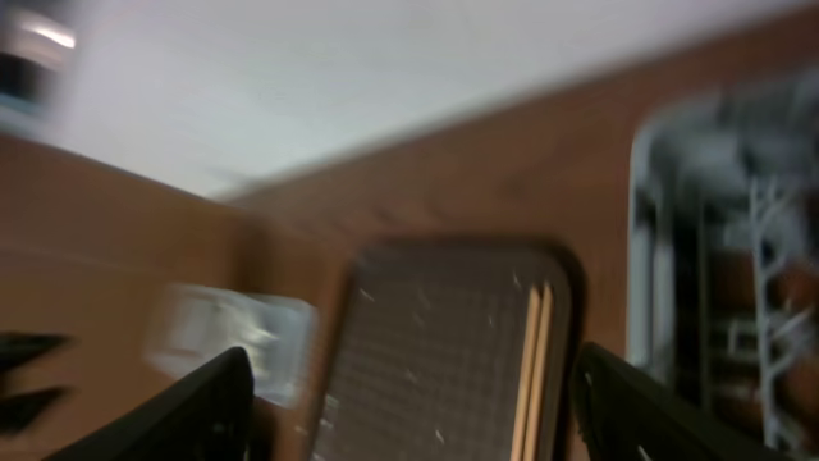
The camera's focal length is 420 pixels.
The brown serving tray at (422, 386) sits 13 in from the gripper's fingertips.
